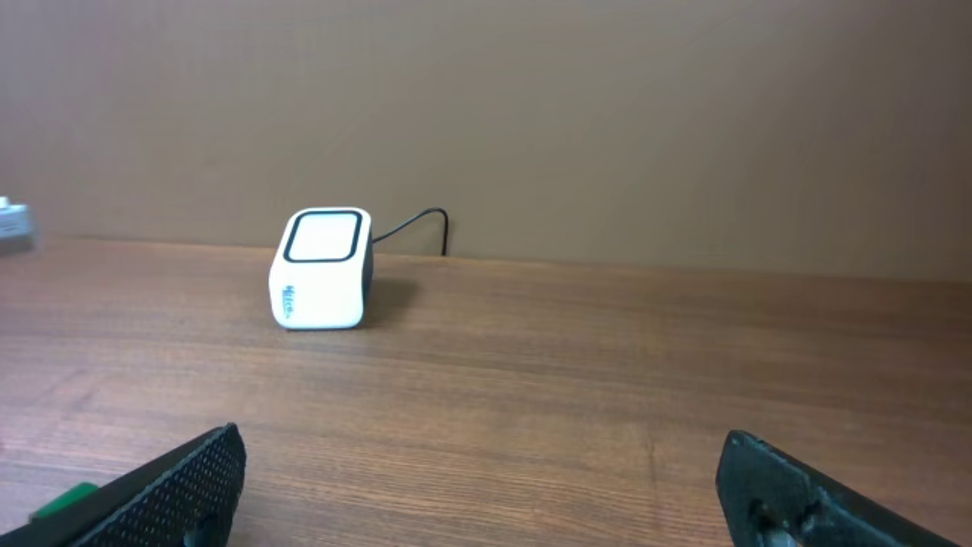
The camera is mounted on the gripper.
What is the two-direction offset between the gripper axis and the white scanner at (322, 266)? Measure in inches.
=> The gripper should go 6.1 in to the left and 4.7 in down.
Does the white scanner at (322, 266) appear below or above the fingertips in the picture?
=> In the picture, the white scanner at (322, 266) is above the fingertips.
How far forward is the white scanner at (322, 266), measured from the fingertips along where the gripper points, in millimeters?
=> Approx. 359 mm.
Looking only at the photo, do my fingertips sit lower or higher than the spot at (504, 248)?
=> In the photo, the fingertips appear lower than the spot at (504, 248).
